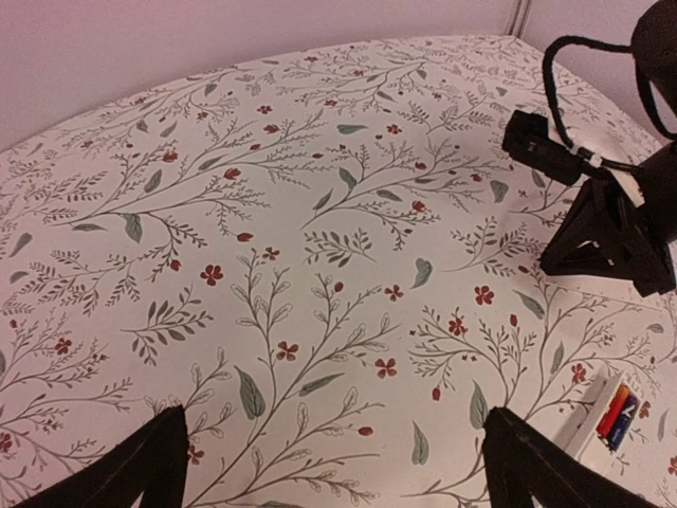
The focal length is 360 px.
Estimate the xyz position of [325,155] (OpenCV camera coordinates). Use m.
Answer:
(-0.009, -0.087, 0.329)

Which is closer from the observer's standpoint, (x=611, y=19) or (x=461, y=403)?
(x=461, y=403)

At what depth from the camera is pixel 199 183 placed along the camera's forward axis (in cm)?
30.1

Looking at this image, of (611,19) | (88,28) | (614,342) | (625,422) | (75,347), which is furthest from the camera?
(611,19)

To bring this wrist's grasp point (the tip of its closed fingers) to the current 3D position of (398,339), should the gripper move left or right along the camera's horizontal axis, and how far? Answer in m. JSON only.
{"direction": "right", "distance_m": 0.040}

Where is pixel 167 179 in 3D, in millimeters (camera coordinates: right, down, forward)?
(-154, -64, 303)

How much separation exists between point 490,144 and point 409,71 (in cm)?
17.2

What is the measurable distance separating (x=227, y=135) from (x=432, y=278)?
0.241 metres

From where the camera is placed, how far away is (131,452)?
0.065 metres

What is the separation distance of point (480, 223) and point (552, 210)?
3.56 inches

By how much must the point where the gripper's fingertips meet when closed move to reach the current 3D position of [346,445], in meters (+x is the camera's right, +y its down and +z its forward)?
(0.006, 0.060, 0.092)

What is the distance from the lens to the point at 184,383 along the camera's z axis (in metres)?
0.200

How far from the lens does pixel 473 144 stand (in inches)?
14.00

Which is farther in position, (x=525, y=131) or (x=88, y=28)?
(x=88, y=28)

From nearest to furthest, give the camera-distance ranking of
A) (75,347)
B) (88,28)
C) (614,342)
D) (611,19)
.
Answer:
1. (75,347)
2. (614,342)
3. (88,28)
4. (611,19)

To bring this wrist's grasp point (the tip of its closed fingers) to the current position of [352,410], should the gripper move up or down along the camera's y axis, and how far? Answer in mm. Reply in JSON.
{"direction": "down", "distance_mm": 43}

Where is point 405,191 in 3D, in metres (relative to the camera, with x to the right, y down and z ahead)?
(0.061, -0.050, 0.306)

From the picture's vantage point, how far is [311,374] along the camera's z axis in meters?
0.210

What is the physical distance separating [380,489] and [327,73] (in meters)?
0.445

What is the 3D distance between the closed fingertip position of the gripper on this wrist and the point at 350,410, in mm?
113

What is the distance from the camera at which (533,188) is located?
12.64 inches

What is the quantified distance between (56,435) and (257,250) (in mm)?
199

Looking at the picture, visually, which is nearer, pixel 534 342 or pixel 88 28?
pixel 534 342

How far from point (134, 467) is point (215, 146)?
31.6cm

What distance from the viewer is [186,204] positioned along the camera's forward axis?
0.285 m

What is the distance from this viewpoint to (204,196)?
0.292 meters

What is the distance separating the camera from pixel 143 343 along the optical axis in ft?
0.697
